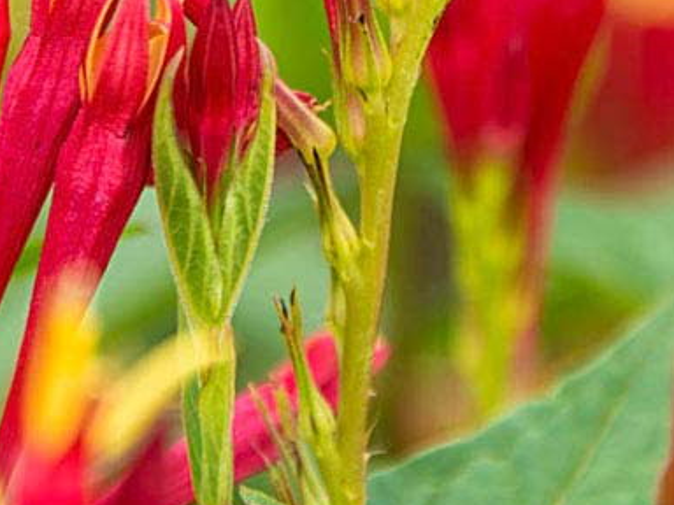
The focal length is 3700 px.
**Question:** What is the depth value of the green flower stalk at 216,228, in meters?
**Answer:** ~0.230 m

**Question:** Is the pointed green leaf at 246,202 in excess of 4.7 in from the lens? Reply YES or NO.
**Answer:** YES

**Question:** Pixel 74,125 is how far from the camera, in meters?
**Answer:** ~0.235 m

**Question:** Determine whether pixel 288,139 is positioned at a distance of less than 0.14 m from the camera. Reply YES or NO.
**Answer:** NO

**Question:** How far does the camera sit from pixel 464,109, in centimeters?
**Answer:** ~29.6 cm

